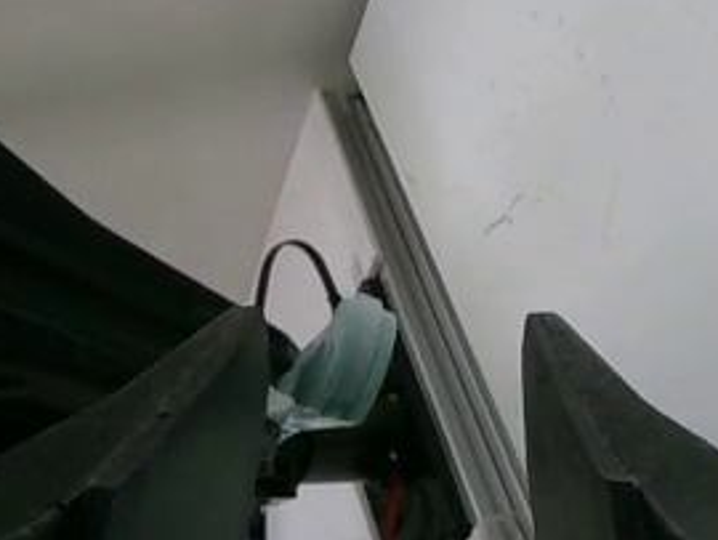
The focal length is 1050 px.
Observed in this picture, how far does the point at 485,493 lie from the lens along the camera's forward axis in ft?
1.75

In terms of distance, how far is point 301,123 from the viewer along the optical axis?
2.725 ft

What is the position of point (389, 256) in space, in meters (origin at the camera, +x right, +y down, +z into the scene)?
(0.019, -0.009, 0.641)

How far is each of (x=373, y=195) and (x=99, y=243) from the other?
517mm

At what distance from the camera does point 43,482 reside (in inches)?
3.41

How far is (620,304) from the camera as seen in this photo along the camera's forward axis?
438 millimetres

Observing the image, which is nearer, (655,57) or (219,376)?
(219,376)

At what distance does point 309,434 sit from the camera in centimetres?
58.7

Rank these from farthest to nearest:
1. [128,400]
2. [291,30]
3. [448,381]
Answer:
[291,30] > [448,381] > [128,400]

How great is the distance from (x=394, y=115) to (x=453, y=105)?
0.09m

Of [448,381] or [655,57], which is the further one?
[448,381]

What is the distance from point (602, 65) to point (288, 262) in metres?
0.43

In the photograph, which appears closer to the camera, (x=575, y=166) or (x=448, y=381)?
(x=575, y=166)

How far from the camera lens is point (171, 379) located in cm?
11.4

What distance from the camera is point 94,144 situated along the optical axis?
803 millimetres

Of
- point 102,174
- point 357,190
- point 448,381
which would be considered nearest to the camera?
point 448,381

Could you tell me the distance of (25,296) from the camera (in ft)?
0.54

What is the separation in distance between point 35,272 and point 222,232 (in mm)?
729

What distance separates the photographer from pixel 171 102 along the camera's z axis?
79.1 cm

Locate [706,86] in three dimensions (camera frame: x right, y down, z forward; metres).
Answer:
(0.134, -0.071, 0.392)

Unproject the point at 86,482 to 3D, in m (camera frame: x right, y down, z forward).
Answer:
(-0.022, 0.017, 0.086)

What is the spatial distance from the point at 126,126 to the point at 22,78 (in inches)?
3.28

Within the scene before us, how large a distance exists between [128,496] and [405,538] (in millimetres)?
537
